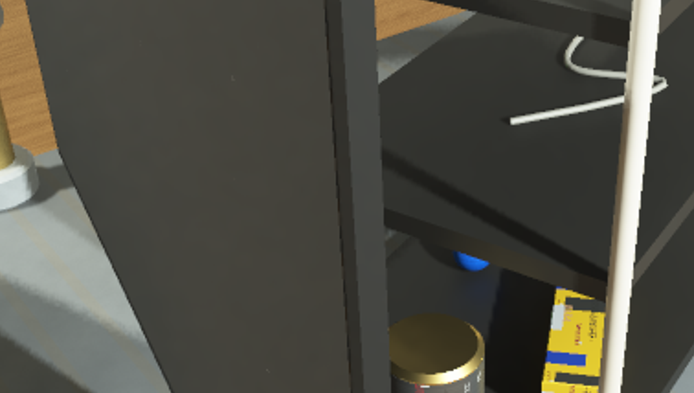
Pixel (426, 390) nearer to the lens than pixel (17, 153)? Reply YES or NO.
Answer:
YES
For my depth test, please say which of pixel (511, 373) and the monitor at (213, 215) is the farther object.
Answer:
pixel (511, 373)
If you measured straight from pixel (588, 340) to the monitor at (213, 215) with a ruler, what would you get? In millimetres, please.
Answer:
442mm
